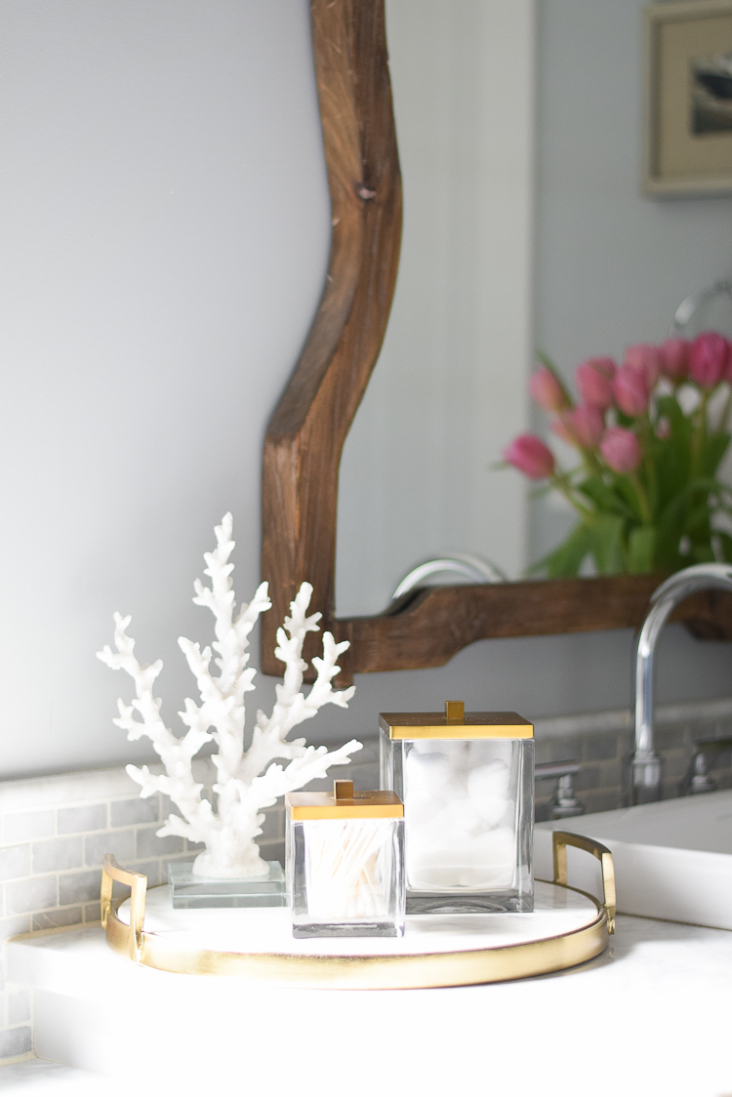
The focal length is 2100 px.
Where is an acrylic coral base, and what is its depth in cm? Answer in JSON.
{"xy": [223, 889], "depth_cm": 155.6}
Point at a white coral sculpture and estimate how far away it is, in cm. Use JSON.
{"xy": [226, 721], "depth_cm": 159.0}
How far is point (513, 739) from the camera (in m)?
1.56
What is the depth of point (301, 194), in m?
1.76
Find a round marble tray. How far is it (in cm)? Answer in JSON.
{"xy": [370, 955], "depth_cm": 143.3}
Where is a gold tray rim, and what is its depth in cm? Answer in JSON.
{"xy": [369, 966], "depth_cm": 142.7}
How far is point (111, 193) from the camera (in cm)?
163.2
